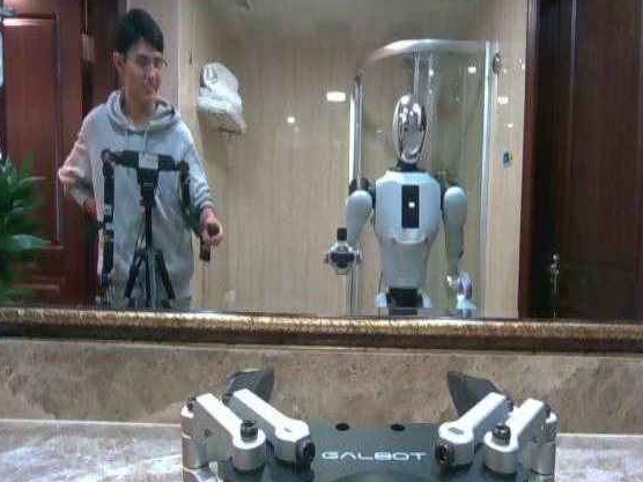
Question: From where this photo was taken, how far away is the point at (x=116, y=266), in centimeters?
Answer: Roughly 93.9 cm

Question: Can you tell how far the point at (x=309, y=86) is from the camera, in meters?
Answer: Roughly 2.699 m

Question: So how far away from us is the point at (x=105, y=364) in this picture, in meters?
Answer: Roughly 0.500 m

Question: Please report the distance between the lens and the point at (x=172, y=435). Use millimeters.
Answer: Roughly 469 mm

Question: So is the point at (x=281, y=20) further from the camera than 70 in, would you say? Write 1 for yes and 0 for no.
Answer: 1

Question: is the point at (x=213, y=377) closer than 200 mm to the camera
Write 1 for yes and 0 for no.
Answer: 0

